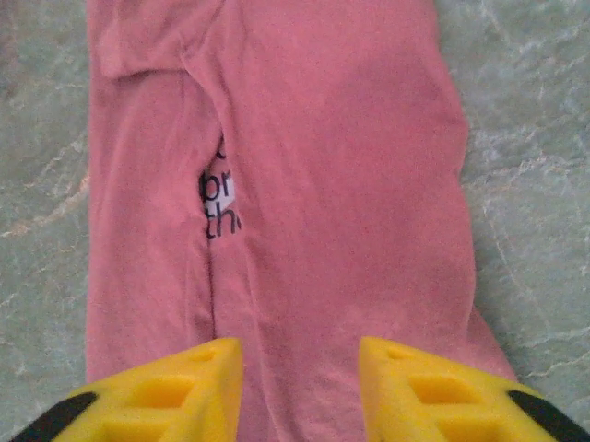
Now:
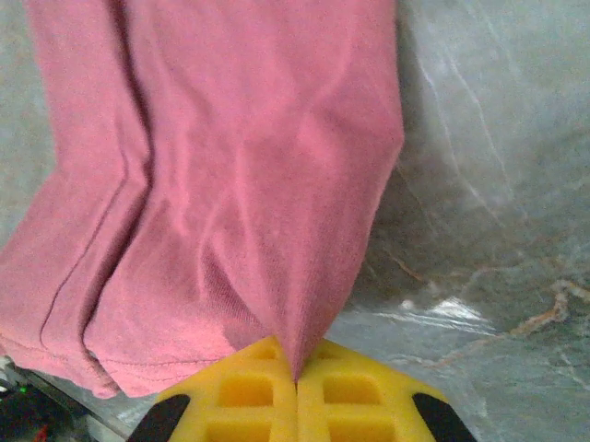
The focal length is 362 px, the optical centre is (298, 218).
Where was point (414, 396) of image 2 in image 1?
on the gripper
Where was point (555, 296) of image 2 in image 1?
out of view
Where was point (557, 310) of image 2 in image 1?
out of view
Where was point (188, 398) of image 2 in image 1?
on the gripper
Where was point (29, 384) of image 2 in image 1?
out of view
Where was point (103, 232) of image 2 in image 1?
out of view
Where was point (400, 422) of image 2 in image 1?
on the gripper
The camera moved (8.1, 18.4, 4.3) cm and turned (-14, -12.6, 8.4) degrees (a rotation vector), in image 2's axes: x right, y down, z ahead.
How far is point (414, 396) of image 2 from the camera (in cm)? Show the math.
Match in image 1: it moves with the camera, so can't triangulate
Depth: about 6.2 cm
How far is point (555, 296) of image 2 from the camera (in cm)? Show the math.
Match in image 1: out of view, so can't triangulate
Depth: about 9.4 cm
